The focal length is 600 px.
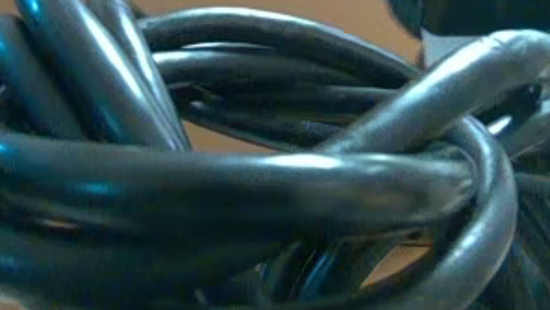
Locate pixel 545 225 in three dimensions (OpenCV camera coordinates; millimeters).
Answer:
(59, 15, 130)

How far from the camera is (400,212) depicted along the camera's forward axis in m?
0.066

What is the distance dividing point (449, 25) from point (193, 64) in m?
0.101

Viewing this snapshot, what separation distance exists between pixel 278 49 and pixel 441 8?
8.5cm

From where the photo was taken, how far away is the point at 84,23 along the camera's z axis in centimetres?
7.8

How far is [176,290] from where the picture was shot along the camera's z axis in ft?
0.208

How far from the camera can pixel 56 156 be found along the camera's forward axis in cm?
6.5

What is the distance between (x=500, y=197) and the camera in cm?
7.8

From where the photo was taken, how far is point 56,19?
78 millimetres

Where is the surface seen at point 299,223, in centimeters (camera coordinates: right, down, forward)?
(0.3, 0.7, 6.2)

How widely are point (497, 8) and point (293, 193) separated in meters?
0.135

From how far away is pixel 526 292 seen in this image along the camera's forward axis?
13.1 centimetres

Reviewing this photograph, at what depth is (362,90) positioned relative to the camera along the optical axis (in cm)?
11.0

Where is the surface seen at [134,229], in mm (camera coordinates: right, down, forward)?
(-14, 7, 62)

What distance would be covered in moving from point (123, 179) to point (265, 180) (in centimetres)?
1.4

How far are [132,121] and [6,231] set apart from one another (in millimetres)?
18

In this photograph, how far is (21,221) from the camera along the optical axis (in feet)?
0.219

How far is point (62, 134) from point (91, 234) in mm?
17
